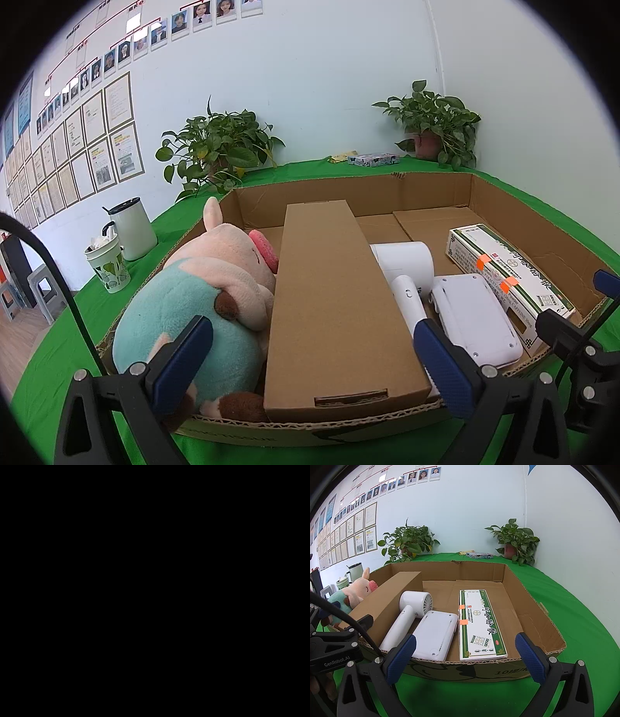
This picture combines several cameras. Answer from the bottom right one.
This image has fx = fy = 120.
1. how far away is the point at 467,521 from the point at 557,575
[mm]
My estimate is 881 mm.
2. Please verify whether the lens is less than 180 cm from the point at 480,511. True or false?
true
